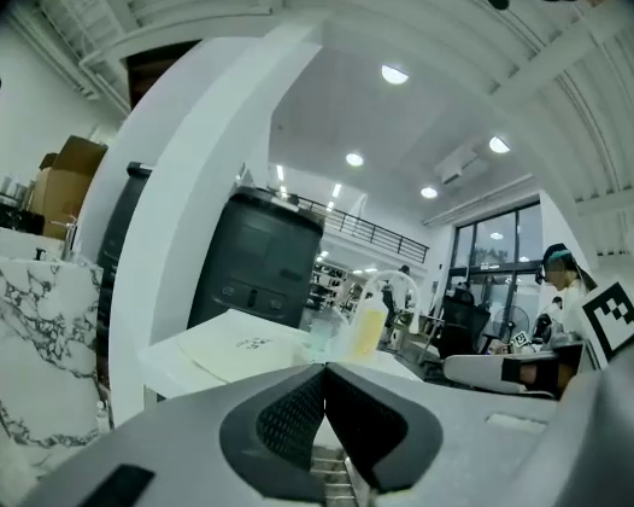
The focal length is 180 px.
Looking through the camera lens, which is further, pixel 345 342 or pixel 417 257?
pixel 417 257

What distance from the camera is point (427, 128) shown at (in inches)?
143.72

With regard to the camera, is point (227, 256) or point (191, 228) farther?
point (227, 256)

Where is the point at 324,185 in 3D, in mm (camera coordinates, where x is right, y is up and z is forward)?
(260, 2391, 6235)

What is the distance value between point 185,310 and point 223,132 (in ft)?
2.242

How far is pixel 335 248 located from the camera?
6.281 meters

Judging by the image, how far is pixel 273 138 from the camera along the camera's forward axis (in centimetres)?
545.4

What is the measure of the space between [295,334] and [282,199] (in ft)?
1.902

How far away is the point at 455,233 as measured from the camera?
5.695 meters

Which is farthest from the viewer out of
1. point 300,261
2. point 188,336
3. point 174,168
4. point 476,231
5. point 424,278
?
point 424,278

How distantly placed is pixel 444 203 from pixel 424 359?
5619mm

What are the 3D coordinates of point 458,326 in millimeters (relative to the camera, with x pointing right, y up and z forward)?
(1436, -716, 1461)

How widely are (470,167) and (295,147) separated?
17.215 ft

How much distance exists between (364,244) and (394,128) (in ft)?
12.108

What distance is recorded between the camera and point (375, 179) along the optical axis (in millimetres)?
5904

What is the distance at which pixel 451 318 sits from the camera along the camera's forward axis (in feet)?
5.556

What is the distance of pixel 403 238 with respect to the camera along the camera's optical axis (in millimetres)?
6294

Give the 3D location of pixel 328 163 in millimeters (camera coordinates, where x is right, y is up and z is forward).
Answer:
(362, 3019, 5843)

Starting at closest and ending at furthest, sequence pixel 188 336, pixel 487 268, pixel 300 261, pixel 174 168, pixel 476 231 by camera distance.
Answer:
1. pixel 188 336
2. pixel 174 168
3. pixel 300 261
4. pixel 487 268
5. pixel 476 231

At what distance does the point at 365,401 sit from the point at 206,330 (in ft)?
1.599

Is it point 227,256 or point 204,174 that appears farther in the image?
point 227,256

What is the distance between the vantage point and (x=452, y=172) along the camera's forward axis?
4.198 metres

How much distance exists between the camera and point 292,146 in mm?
5590
